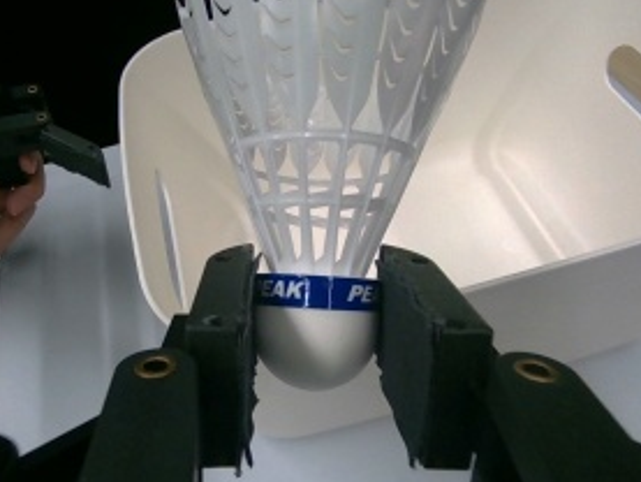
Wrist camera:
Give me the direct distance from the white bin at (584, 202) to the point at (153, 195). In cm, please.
Approx. 26.0 cm

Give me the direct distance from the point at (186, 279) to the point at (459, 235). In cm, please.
Approx. 18.8 cm

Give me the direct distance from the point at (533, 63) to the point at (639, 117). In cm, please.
Approx. 7.4 cm

